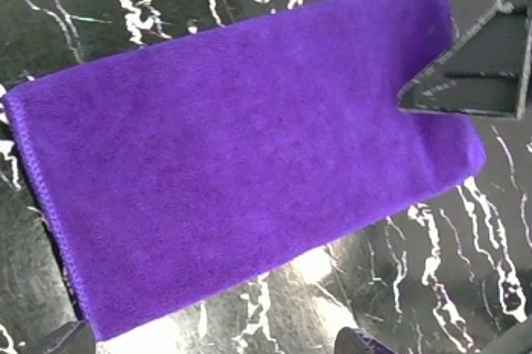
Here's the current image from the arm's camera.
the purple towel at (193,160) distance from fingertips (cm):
21.2
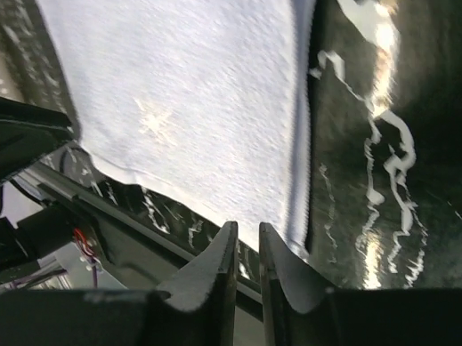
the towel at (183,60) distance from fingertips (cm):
10.7
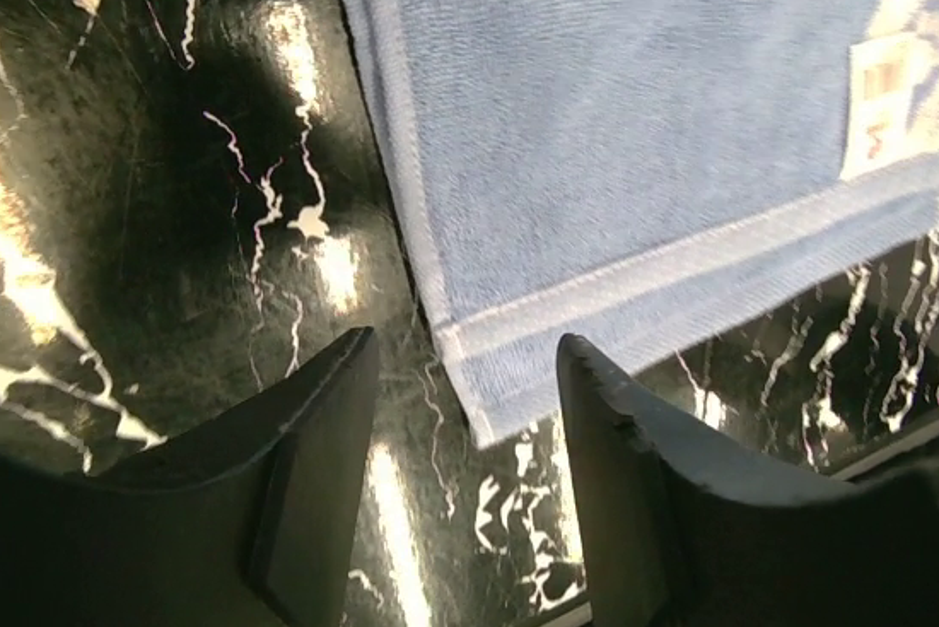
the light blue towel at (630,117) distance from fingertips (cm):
9.4
